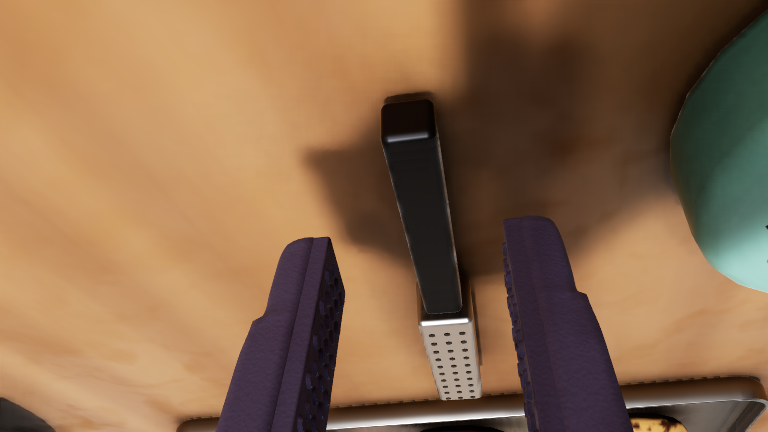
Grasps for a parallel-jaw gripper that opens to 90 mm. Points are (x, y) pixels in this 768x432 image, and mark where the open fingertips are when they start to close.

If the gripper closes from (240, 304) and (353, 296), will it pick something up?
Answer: No

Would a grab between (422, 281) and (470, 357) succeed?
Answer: No

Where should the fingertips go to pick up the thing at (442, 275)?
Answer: [[379, 282], [503, 271]]

